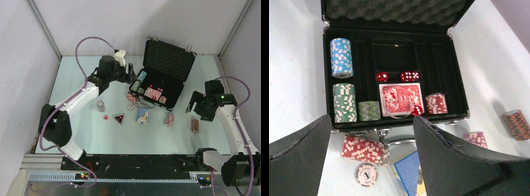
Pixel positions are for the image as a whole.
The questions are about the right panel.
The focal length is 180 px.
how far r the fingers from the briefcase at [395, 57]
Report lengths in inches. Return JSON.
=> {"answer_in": 10.7}
